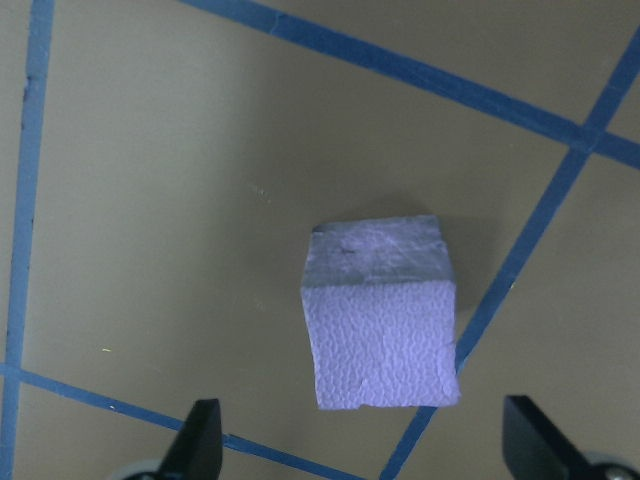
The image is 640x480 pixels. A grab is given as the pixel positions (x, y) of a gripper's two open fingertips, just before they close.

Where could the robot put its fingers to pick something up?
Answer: [[292, 313], [472, 303]]

